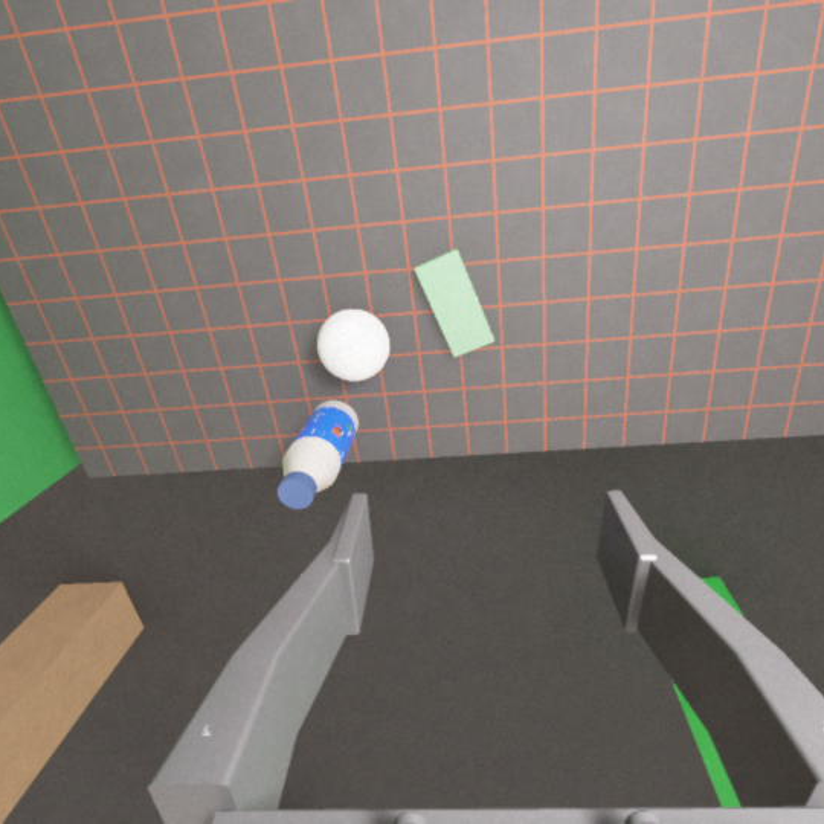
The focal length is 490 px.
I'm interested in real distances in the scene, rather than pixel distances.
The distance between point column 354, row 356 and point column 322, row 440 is 8.4 centimetres.
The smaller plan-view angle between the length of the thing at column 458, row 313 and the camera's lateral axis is 65°.
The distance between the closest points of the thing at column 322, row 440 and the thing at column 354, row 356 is 4.6 centimetres.
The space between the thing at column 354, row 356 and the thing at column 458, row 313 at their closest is 4.9 centimetres.
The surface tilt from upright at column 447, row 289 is 90°.
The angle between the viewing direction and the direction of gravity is 26°.
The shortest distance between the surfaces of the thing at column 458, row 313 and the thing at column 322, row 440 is 12.7 centimetres.
